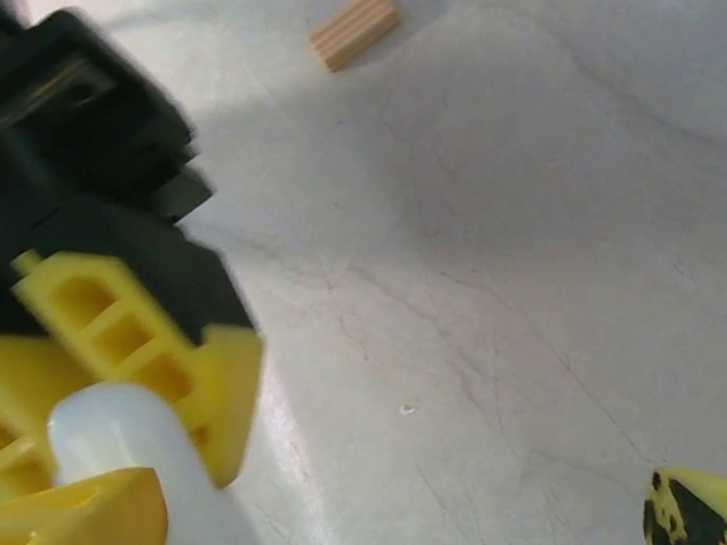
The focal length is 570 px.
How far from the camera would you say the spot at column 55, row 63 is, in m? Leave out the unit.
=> 0.124
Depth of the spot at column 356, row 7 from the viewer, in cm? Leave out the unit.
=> 39.1
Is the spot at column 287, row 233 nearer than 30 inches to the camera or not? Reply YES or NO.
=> YES
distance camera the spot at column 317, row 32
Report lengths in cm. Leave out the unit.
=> 39.5
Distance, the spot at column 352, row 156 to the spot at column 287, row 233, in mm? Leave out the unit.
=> 66
